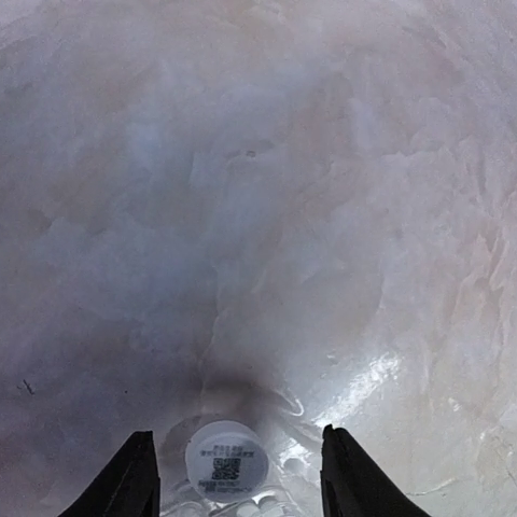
- range to the white bottle cap @ 227,463: 4 inches.
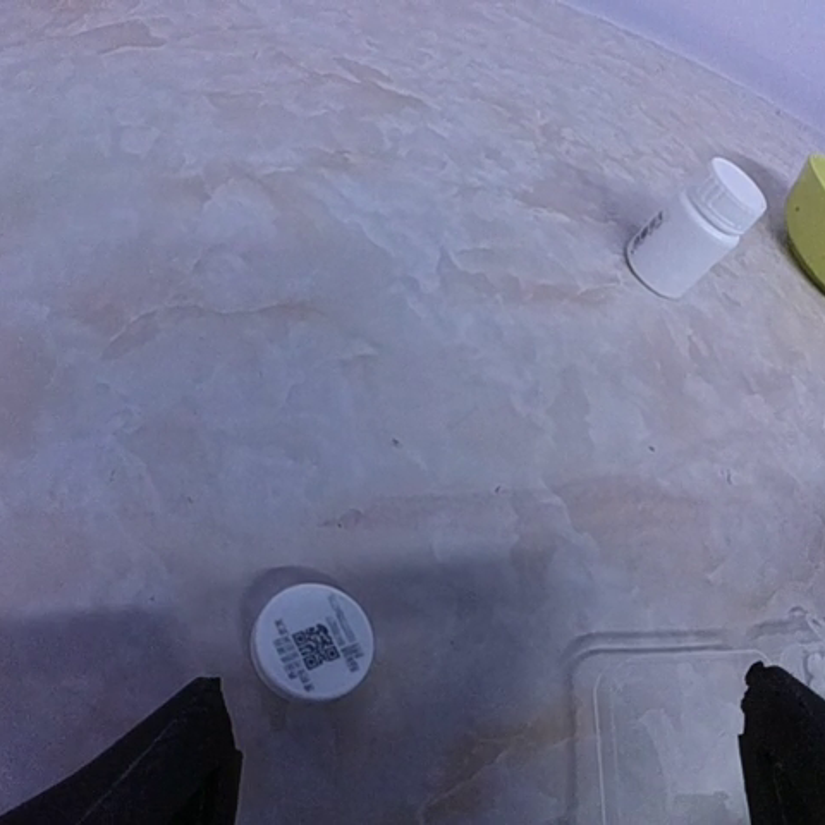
- range to the small white cap @ 727,198: 8 inches.
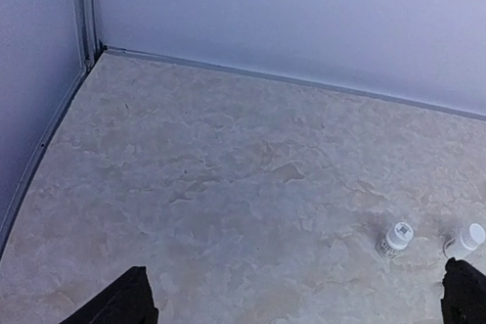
- range to the white cap @ 400,235: 15 inches.
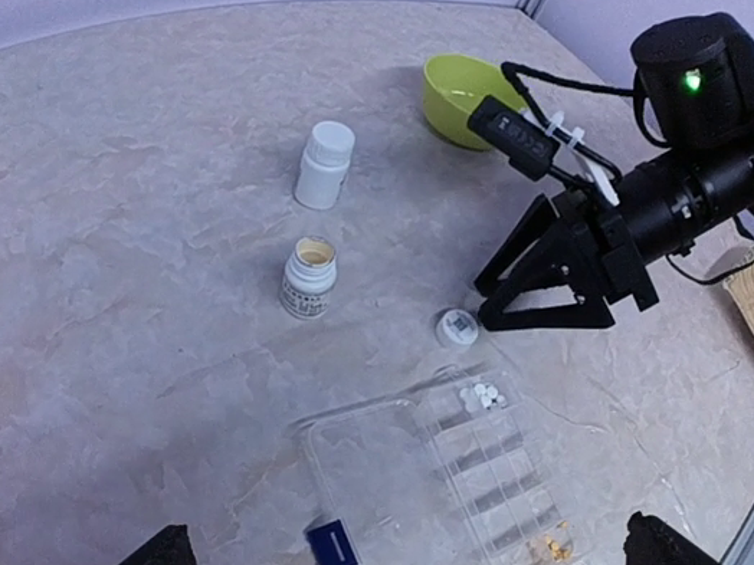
- range to the small white cap @ 331,141: 12 inches.
